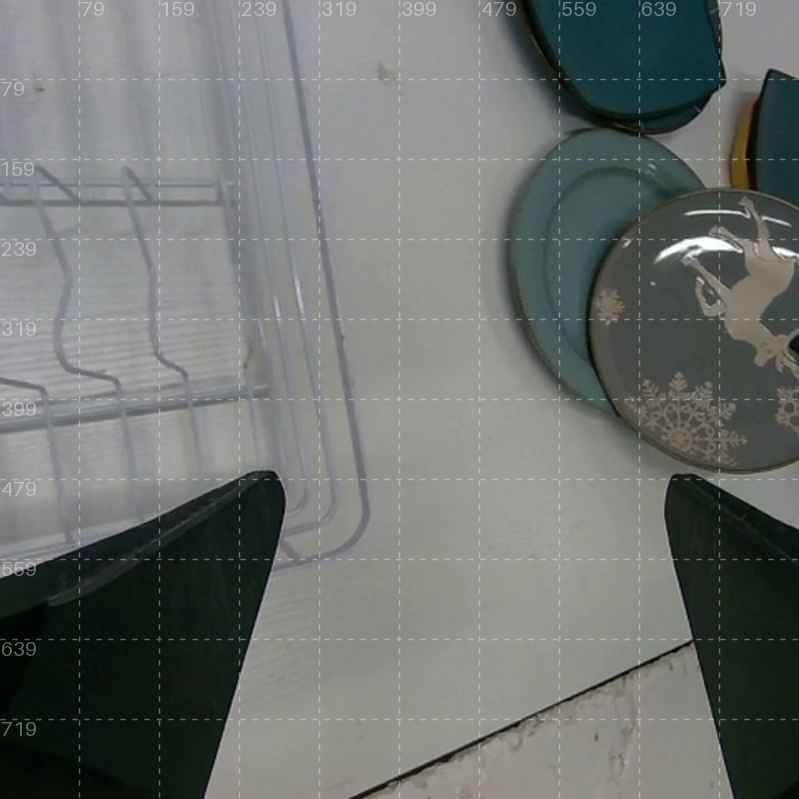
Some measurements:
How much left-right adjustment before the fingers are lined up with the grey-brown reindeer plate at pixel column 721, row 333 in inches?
7 inches to the right

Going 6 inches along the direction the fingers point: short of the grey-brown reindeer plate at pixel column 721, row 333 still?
Yes

